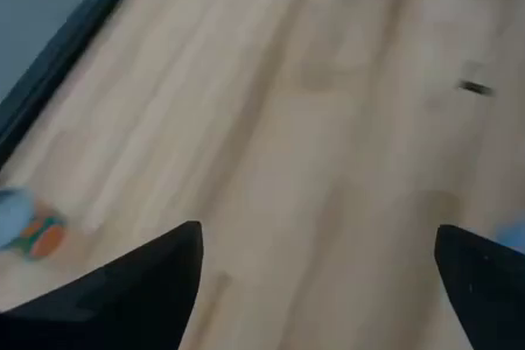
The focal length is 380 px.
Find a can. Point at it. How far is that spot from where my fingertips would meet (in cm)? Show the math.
Where the fingertips would meet: pixel (328, 245), depth ≈ 11.0 cm
Can: pixel (16, 223), depth ≈ 36.6 cm
Ahead = object depth − fingertip depth = 36.6 − 11.0 = 25.6 cm
Right of the fingertips ≈ -28.0 cm
Down from the fingertips ≈ 2.4 cm
Distance = √(ahead² + right² + down²) = √(25.6² + (-28.0)² + 2.4²) = 38.0 cm
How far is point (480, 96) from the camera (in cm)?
46.6
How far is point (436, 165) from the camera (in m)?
0.430
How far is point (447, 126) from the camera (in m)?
0.450
